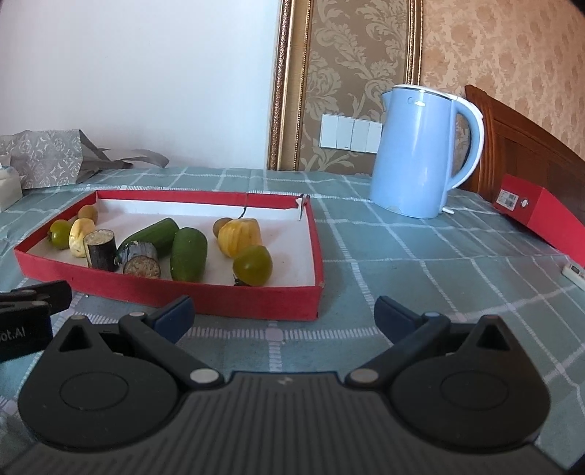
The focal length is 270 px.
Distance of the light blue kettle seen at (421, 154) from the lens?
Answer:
Maybe 0.416 m.
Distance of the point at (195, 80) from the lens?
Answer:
Maybe 0.658 m.
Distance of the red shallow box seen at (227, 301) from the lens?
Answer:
Maybe 0.187 m.
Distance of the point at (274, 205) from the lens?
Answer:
Maybe 0.359 m.
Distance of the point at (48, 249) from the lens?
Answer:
Maybe 0.234 m.
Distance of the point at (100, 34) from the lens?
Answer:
Maybe 0.531 m.
